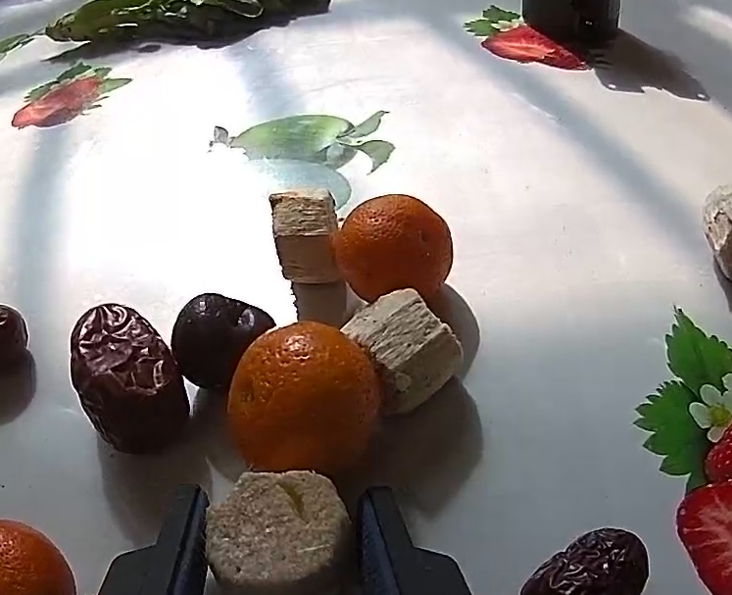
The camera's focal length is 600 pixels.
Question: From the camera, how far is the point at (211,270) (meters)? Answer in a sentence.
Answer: The distance from the camera to the point at (211,270) is 0.184 meters.

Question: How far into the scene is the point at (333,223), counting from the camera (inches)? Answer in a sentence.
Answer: From where the picture was taken, the point at (333,223) is about 6.4 inches away.

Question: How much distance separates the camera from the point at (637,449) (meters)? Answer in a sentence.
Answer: The depth of the point at (637,449) is 0.131 meters.

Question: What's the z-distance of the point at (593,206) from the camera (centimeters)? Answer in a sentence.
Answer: In this image, the depth of the point at (593,206) is roughly 19.3 centimeters.

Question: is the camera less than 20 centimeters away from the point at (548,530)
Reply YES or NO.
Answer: YES

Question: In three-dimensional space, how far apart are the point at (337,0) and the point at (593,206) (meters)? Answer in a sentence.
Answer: The direct distance between the point at (337,0) and the point at (593,206) works out to 0.245 meters.

